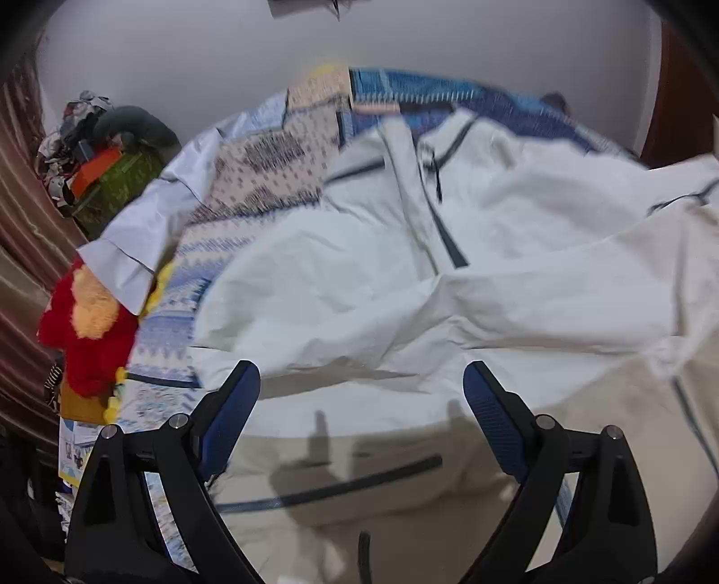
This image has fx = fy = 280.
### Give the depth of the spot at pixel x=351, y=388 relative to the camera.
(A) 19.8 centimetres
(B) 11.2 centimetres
A

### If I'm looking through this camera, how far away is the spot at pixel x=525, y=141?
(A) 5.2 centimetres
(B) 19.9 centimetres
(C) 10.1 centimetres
B

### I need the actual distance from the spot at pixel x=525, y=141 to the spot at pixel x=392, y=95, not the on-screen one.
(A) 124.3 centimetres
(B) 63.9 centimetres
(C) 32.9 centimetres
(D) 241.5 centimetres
C

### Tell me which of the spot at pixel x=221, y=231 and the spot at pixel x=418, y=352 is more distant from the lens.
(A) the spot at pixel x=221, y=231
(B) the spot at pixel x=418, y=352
A

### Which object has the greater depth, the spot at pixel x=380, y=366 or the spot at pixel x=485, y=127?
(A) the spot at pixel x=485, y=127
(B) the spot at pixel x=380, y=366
A

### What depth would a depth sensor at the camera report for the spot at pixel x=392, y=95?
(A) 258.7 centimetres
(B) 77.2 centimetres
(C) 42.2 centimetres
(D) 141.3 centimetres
C

